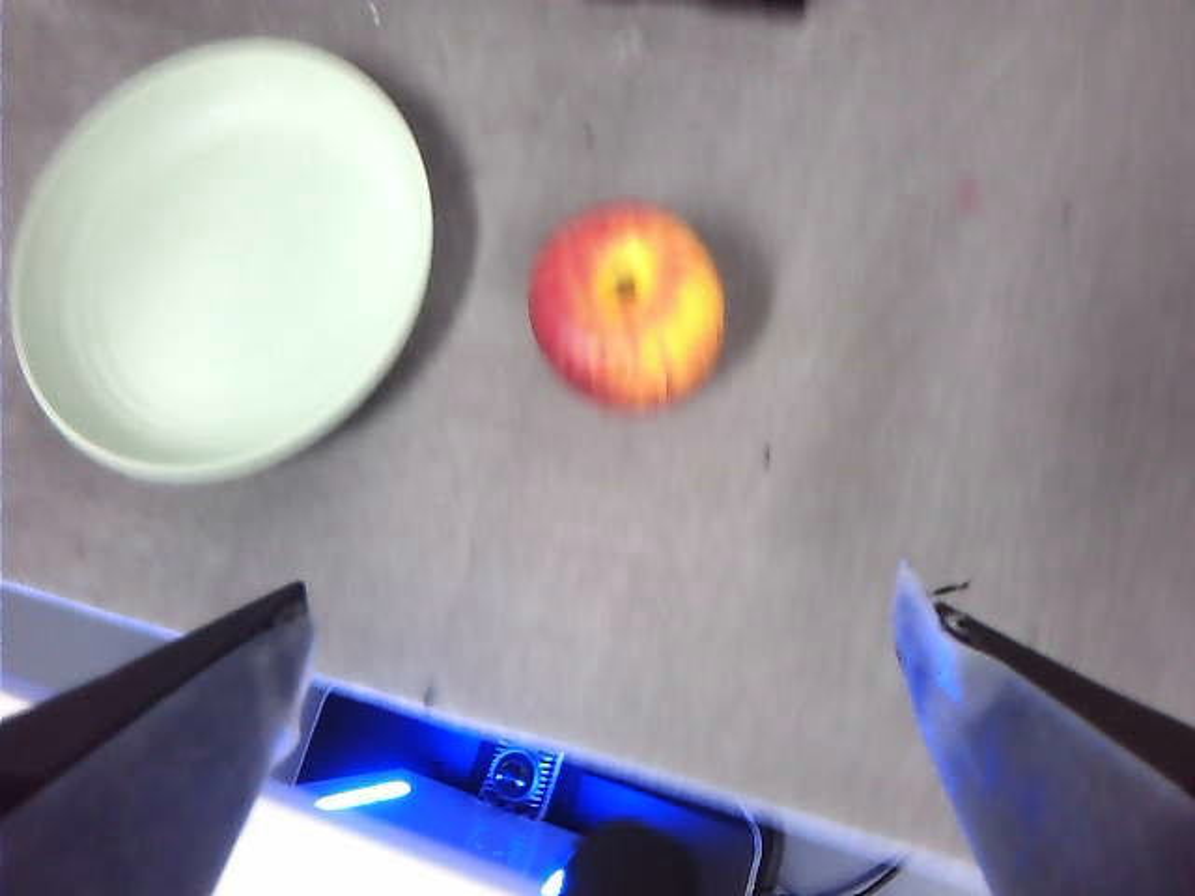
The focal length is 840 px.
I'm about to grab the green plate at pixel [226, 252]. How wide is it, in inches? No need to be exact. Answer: 8 inches
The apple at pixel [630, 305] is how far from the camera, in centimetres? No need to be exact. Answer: 29 centimetres
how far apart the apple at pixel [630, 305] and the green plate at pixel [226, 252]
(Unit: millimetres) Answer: 214 millimetres
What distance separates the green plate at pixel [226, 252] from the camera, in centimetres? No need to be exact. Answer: 39 centimetres
